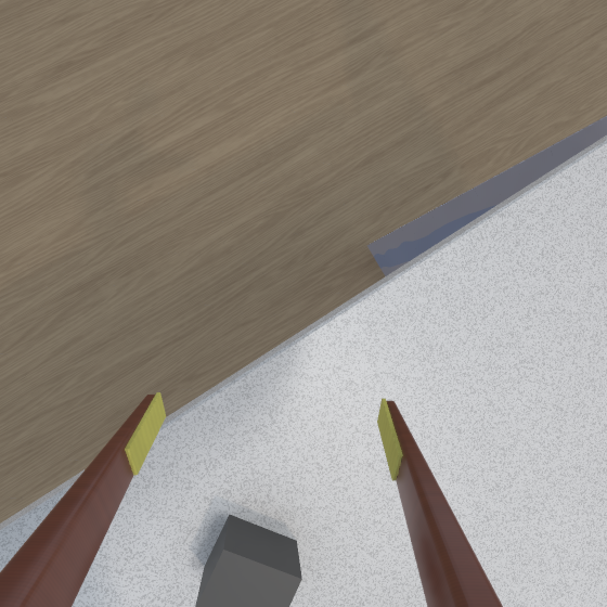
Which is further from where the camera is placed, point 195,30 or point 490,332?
point 195,30

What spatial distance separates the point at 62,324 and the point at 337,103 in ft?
3.994

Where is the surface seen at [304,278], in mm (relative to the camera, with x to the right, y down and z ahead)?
(2, -92, 1140)

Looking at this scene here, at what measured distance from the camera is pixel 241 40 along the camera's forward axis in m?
1.107

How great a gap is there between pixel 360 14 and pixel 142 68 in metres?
0.801

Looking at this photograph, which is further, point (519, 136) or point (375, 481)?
point (519, 136)

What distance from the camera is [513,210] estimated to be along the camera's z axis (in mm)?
255

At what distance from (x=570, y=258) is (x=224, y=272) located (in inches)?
38.58

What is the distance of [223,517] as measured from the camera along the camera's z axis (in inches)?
8.96

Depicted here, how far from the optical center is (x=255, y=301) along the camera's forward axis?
1.119 m

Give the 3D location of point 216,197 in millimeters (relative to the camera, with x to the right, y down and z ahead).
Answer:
(-302, -366, 1100)

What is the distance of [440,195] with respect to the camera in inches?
47.40

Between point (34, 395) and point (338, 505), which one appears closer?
point (338, 505)

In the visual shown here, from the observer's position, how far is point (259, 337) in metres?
1.122

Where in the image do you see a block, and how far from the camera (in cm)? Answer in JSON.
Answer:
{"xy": [249, 568], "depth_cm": 19.8}

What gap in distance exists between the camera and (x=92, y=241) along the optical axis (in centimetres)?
105.0

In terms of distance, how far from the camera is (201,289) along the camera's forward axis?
3.593 feet

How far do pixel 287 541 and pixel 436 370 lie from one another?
0.167 m
